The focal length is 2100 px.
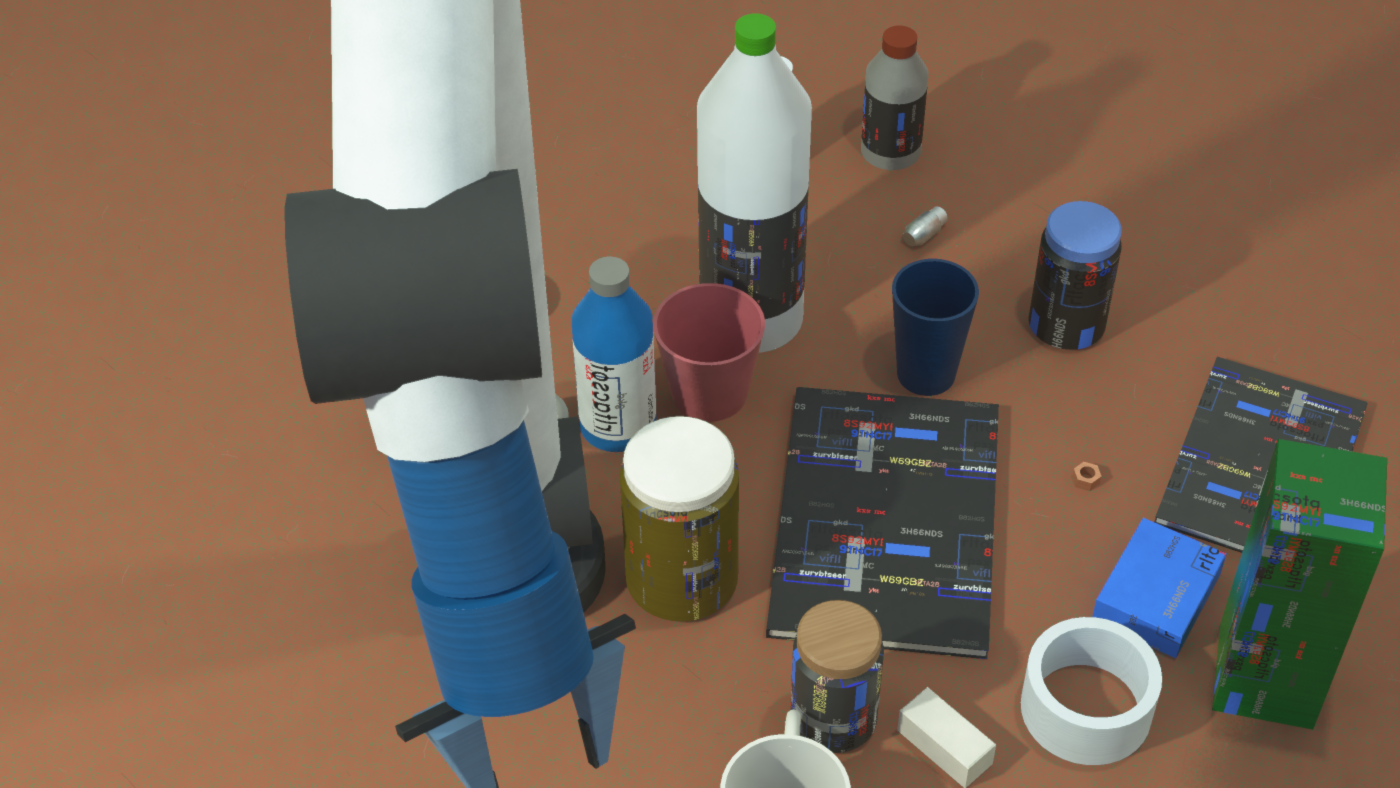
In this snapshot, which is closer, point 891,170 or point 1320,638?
point 1320,638

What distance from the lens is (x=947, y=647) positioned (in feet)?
5.10

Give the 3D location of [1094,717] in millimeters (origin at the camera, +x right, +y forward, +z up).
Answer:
(275, 1465, -226)

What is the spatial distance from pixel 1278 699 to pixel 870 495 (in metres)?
0.34

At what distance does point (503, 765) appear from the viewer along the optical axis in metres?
1.50

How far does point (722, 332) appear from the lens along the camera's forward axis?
67.74 inches

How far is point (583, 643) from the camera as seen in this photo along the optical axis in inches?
40.14

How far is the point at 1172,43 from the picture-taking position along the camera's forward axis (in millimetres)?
2015

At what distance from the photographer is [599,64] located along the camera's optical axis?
200.2 centimetres

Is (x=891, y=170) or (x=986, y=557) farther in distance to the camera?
(x=891, y=170)

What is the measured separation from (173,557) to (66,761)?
0.614 ft

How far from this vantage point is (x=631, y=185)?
189.2 centimetres

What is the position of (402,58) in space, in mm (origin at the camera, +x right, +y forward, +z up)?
(-130, 920, 147)

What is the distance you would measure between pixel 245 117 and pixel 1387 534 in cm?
107.5

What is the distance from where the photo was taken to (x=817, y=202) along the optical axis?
6.153 feet

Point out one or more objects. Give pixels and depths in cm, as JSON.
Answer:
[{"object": "jar", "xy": [837, 674], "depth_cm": 142.5}, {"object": "book", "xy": [1245, 446], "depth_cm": 167.4}]

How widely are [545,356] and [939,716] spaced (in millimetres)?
385

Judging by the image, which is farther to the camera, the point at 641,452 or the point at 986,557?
the point at 986,557
